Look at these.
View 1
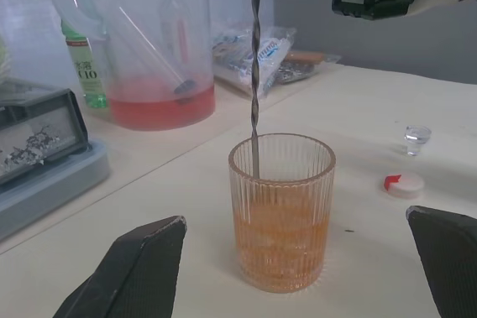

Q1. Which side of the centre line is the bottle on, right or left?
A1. left

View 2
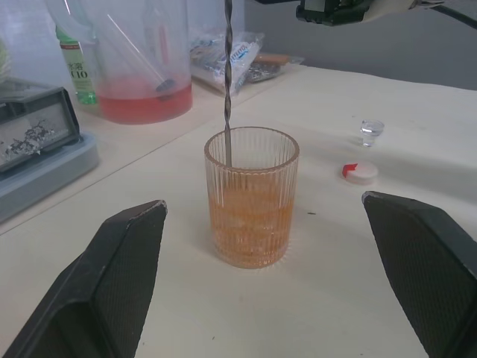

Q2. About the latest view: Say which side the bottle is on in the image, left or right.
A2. left

